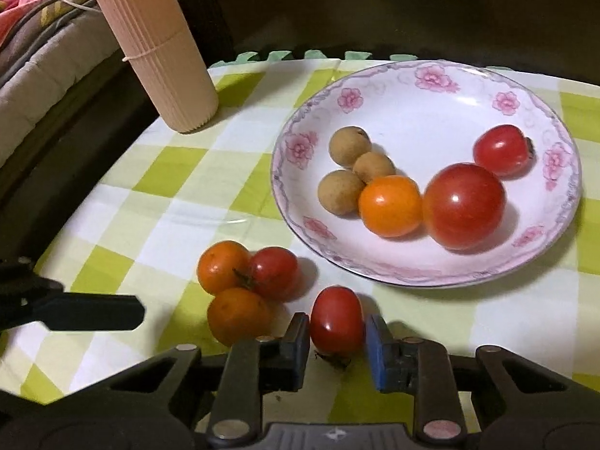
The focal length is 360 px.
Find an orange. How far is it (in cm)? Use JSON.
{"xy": [390, 201], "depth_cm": 17.8}
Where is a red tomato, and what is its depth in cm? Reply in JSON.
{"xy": [465, 199], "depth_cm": 15.5}
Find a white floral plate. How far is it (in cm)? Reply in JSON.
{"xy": [422, 112], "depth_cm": 24.4}
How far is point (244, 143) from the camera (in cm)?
27.8
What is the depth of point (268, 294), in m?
0.182
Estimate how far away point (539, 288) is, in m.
0.166
